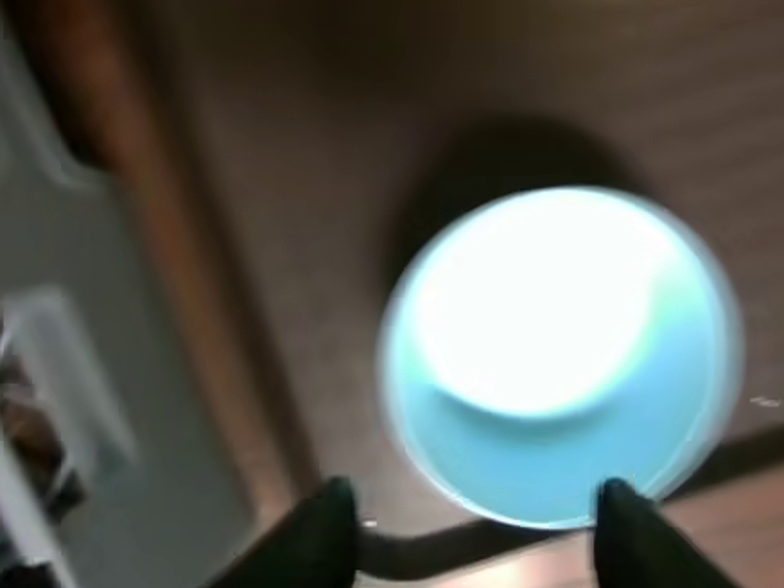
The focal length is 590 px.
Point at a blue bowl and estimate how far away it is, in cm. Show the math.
Pixel: (517, 450)
Endpoints: (390, 420), (731, 292)
Span in the image = sqrt((731 - 390)**2 + (420 - 292)**2) = 364 px
Actual span ~ 15.0 cm
Depth = focal length * actual span / span in the image = 590 * 15.0 / 364 = 24.3 cm
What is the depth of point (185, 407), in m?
0.21
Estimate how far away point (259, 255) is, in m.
0.22
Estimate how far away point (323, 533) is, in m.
0.07
